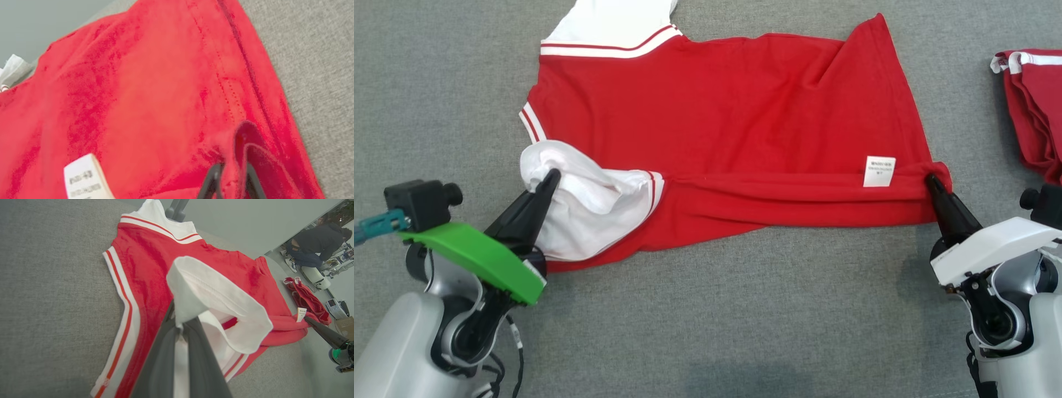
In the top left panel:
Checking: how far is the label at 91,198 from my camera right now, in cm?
Estimated at 11.8 cm.
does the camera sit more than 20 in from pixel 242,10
no
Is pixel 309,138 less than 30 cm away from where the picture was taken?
yes
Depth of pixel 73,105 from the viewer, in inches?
Roughly 7.9 in from the viewpoint.
